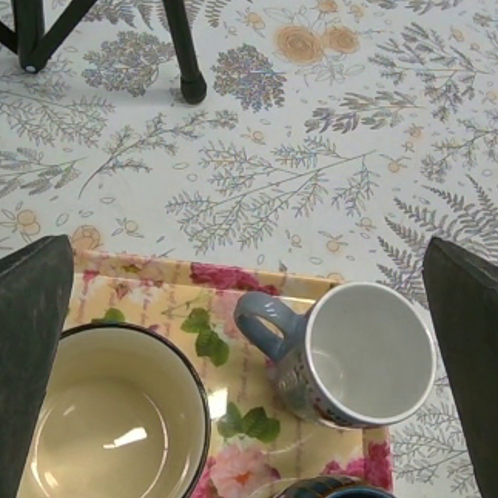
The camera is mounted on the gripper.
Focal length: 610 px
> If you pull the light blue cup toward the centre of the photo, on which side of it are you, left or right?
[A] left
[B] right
[A] left
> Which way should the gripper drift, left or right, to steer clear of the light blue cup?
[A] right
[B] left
[B] left
